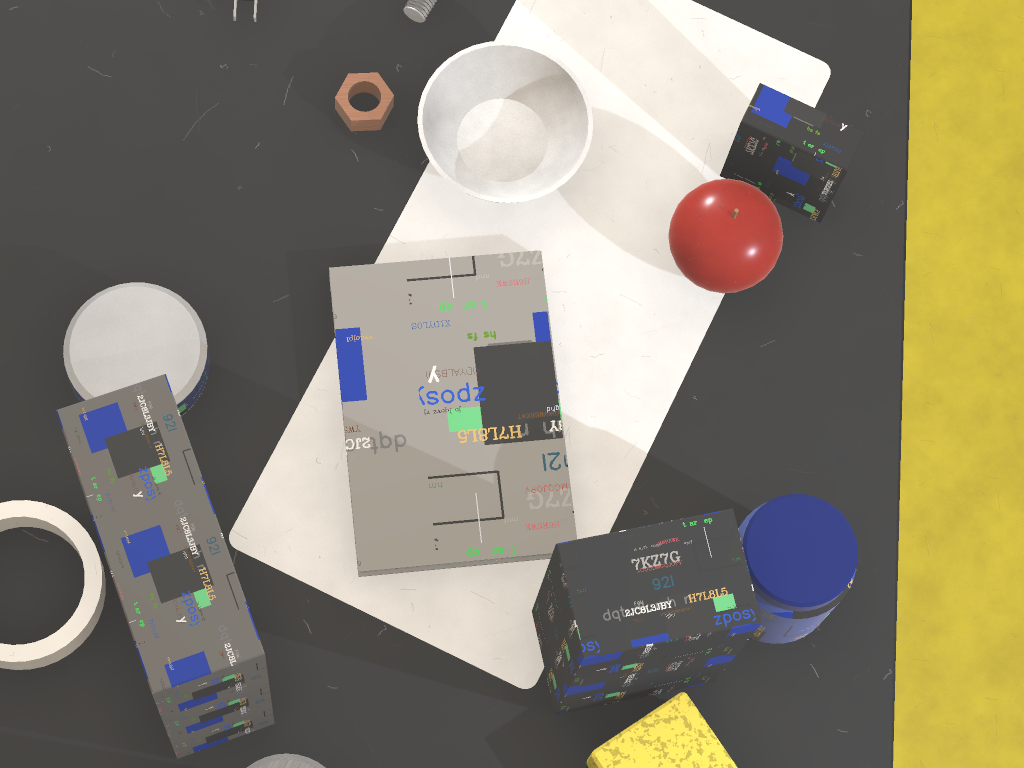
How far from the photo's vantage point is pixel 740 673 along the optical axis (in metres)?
1.44

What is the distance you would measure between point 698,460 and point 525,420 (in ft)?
0.36

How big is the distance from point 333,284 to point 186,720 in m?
0.31

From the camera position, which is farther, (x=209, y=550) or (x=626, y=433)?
(x=626, y=433)

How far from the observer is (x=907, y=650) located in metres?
2.35

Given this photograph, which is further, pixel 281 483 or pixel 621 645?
pixel 281 483

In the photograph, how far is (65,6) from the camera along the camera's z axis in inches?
60.79

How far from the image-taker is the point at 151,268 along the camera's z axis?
4.904ft

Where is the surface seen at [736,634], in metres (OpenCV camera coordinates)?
(0.120, 0.134, 1.299)

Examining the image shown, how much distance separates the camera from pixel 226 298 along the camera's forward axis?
1.49 metres

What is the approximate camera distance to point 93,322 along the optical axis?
4.740ft

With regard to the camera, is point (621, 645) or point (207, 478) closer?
point (621, 645)

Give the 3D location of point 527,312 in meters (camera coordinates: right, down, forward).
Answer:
(0.009, -0.044, 1.488)

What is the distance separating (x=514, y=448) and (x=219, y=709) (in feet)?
0.85

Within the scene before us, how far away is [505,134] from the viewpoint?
1.53 meters

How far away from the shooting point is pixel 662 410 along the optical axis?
1489mm

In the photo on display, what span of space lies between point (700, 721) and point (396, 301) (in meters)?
0.32

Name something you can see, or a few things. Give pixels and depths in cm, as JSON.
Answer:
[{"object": "bowl", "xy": [505, 121], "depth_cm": 153.6}, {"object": "box", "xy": [170, 564], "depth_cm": 122.9}]
